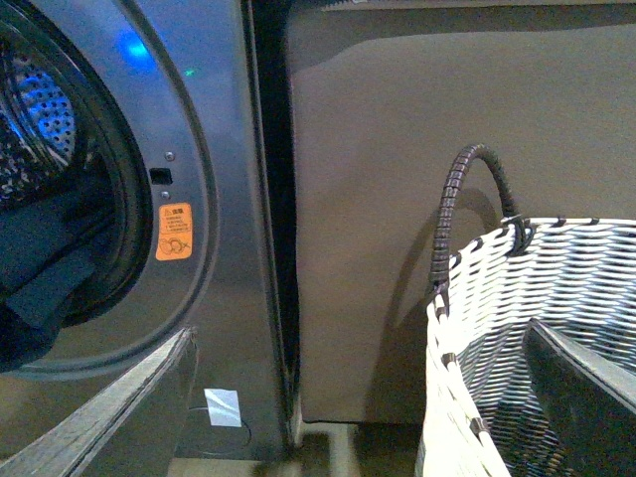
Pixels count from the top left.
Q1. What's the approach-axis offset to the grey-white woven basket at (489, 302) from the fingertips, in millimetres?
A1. About 177 mm.

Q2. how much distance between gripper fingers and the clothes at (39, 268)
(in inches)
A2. About 15 in.

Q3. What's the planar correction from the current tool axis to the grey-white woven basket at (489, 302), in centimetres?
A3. Right by 13 cm; down by 13 cm.

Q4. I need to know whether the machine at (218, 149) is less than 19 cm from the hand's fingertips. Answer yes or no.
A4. No.

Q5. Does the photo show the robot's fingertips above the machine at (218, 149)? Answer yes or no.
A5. No.

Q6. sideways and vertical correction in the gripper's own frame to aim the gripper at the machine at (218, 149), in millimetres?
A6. Left by 87 mm; down by 22 mm.

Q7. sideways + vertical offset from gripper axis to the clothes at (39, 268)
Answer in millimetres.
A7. Left by 271 mm; down by 135 mm.

